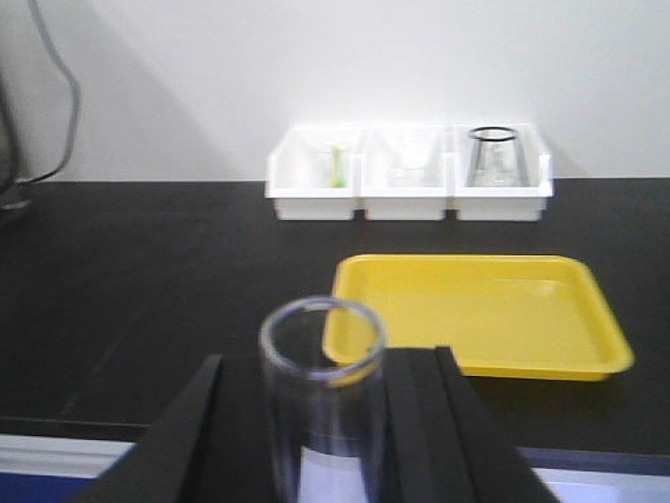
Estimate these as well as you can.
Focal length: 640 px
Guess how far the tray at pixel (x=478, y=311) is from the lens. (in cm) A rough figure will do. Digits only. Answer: 84
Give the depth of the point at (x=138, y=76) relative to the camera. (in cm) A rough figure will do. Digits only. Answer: 125
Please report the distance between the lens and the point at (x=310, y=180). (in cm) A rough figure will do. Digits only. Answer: 124
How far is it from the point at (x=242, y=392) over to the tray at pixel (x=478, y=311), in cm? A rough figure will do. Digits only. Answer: 76
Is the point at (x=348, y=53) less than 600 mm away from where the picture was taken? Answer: No
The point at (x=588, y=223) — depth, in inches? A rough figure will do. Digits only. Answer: 42
